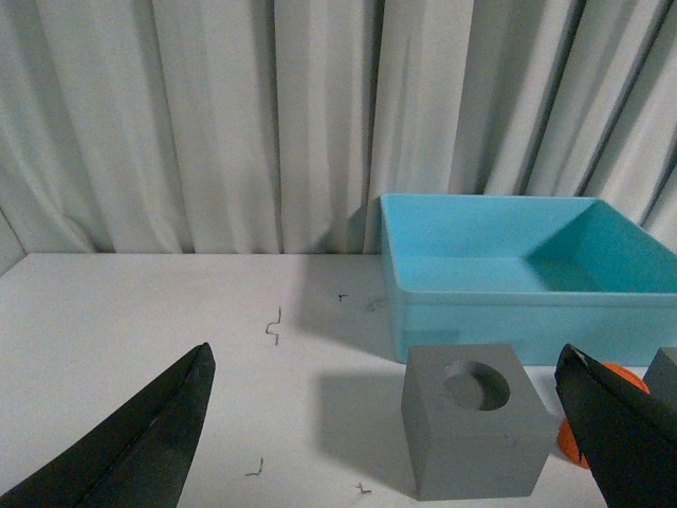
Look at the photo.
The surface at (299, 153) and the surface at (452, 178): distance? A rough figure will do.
Looks like 216 millimeters.

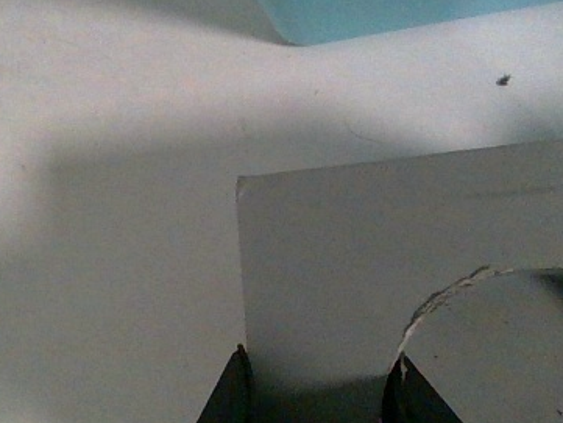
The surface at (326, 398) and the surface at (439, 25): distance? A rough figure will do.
Looks like 135 millimeters.

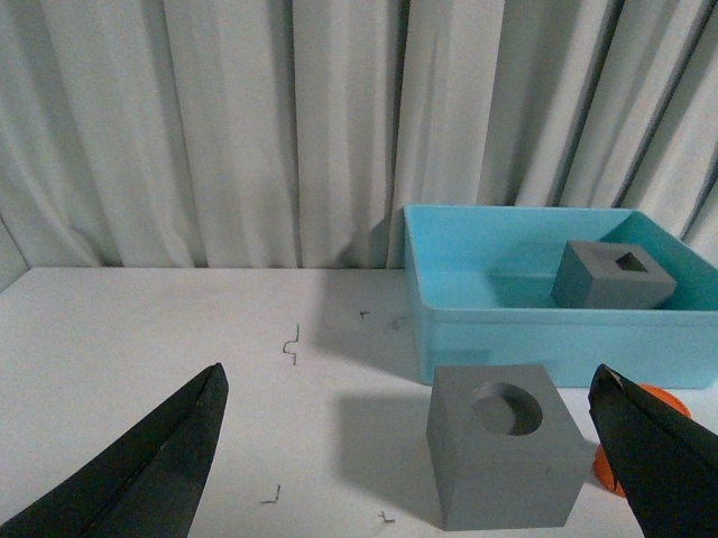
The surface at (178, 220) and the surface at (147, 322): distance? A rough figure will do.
Looks like 148 millimeters.

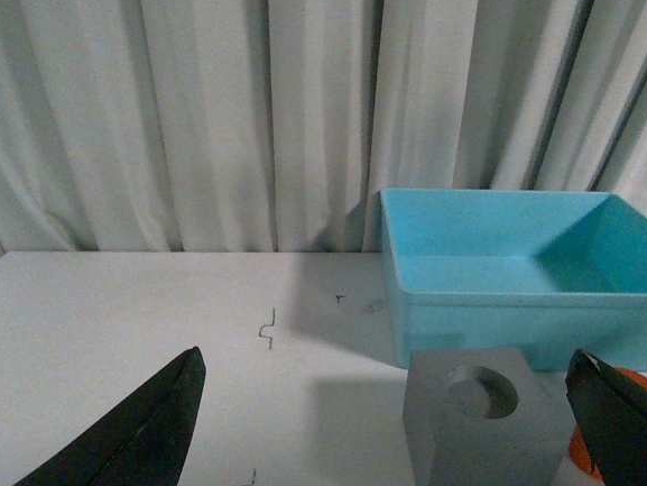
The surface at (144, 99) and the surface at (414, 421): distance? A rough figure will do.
Looks like 459 millimeters.

